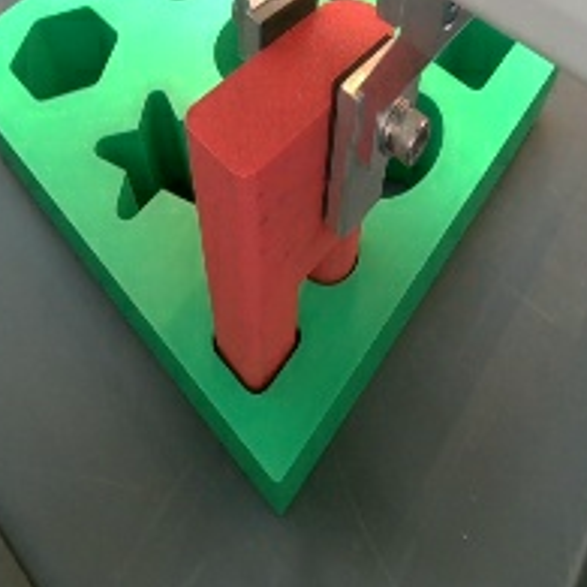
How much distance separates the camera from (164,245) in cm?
18.9

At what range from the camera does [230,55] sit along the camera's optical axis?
252 mm

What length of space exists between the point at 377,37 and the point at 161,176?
14.8 cm

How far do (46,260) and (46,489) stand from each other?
9.0cm

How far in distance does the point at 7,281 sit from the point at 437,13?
23.1 centimetres

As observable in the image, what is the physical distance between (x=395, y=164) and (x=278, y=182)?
0.514ft

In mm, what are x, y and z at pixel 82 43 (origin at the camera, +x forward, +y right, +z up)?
(256, -118, 105)

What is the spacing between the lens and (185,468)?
0.207 m

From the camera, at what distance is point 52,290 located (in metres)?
0.237

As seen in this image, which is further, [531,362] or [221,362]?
[531,362]

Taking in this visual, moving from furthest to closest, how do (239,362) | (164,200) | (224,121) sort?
(164,200) → (239,362) → (224,121)

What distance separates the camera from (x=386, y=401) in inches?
8.61

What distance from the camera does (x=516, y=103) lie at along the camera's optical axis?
0.221 metres

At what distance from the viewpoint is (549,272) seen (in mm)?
245

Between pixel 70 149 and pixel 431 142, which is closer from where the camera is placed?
pixel 70 149

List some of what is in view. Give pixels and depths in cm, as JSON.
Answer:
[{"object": "green block", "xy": [43, 106], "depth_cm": 21.6}]

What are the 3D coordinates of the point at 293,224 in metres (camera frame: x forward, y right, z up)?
(0.127, 0.000, 0.014)

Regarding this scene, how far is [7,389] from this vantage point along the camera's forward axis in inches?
8.57
